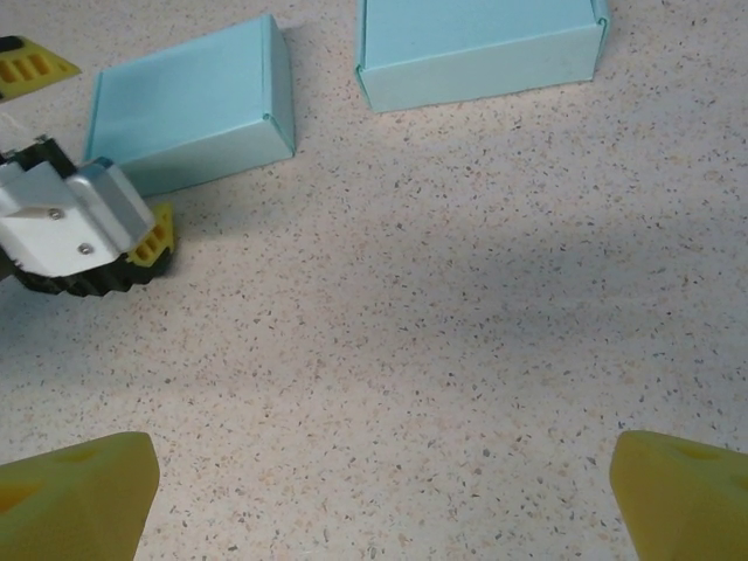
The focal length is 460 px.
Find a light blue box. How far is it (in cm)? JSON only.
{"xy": [199, 111], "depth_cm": 31.8}
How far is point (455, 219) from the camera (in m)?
0.287
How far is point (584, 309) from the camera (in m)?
0.249
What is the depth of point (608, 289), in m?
0.249
